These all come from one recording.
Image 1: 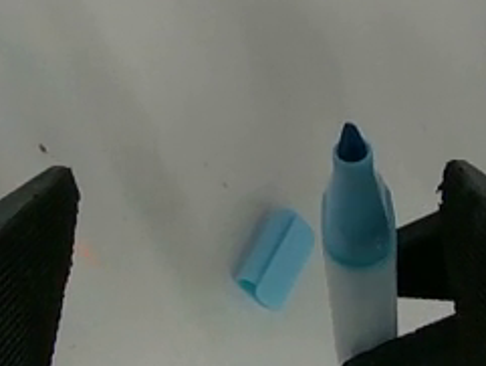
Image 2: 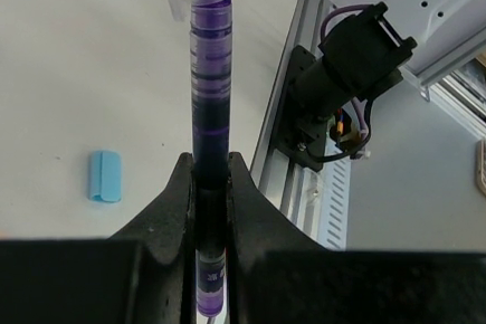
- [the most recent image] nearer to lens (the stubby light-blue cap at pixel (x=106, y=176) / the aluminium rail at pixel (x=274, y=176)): The stubby light-blue cap
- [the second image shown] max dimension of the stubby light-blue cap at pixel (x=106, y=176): 4.0 cm
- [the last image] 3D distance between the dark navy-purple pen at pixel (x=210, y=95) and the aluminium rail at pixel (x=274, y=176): 36.4 cm
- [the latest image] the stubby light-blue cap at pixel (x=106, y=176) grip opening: 2.4 cm
